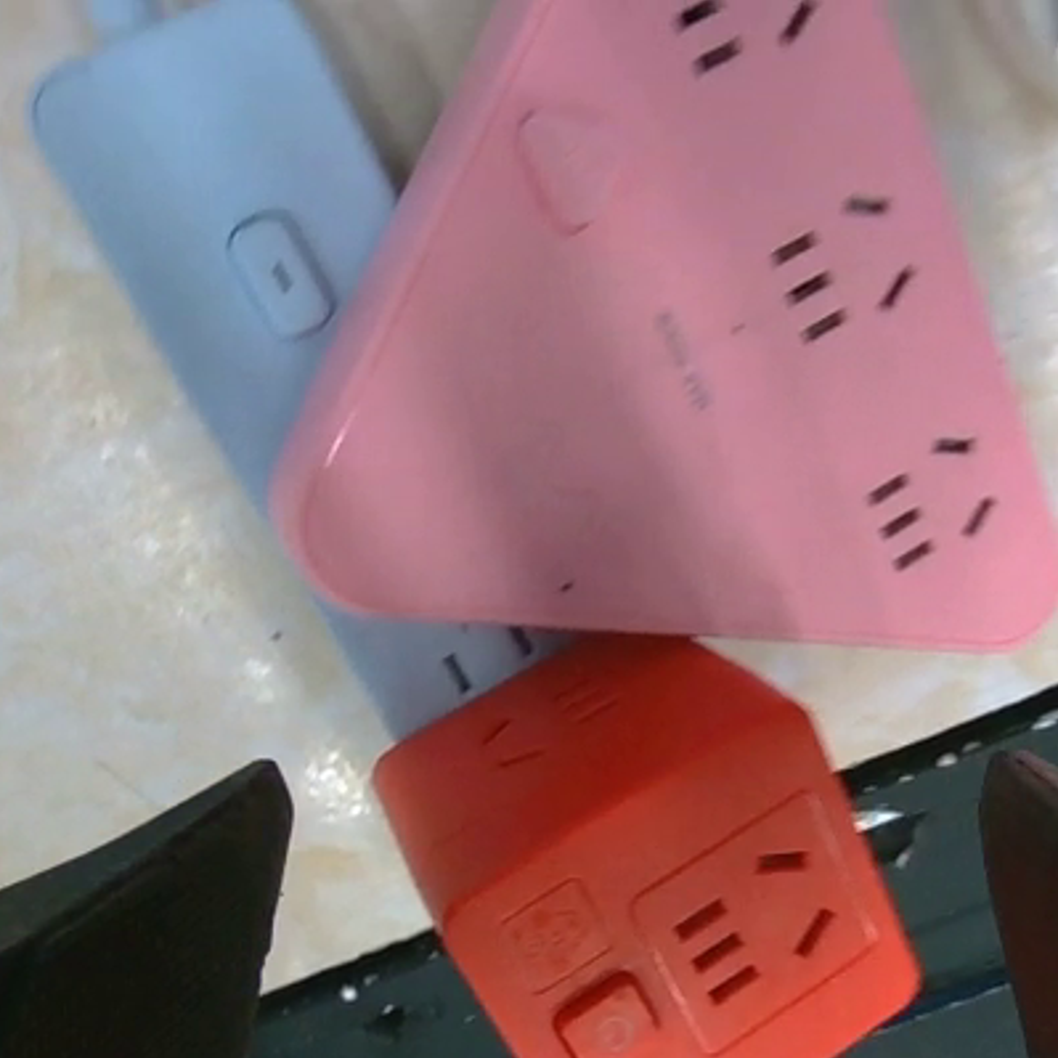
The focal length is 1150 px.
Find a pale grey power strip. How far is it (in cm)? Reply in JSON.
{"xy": [213, 163], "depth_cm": 16.9}
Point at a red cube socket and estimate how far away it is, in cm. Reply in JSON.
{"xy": [619, 807], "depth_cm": 15.2}
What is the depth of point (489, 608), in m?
0.168
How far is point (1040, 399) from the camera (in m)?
0.223
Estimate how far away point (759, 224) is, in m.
0.171
